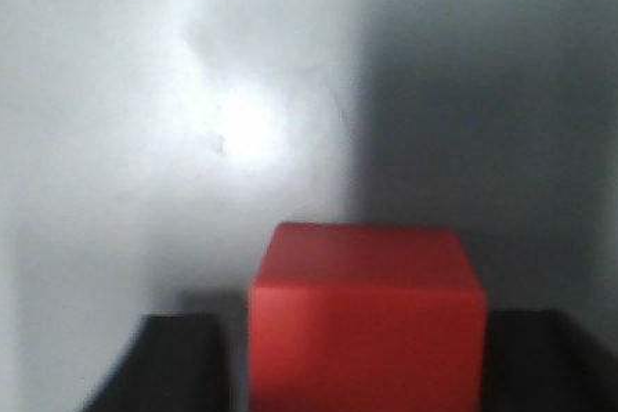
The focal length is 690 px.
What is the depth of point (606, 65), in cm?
13.5
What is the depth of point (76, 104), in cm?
14.1
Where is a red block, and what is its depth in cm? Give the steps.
Location: (367, 315)
Endpoints: (251, 360), (480, 368)
Size in pixels = sqrt((480 - 251)**2 + (368 - 360)**2) = 229 px
Real size ~ 3.6 cm
Distance from the camera = focal length * real size / size in pixels = 690 * 3.6 / 229 = 10.8 cm
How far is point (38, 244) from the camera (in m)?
0.148
